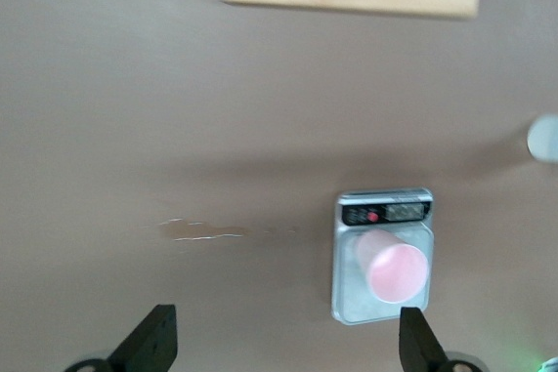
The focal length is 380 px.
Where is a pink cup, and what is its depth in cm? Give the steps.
Position in the image: (394, 266)
Endpoints: (357, 251), (423, 287)
Span in pixels = √((423 − 357)² + (287 − 251)²) = 75 px
Real span ≈ 9.7 cm
Depth = focal length × real span ÷ span in pixels = 380 × 9.7 ÷ 75 = 49.1 cm
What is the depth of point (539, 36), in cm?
55.0
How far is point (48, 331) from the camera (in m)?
0.482
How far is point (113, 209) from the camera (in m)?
0.465
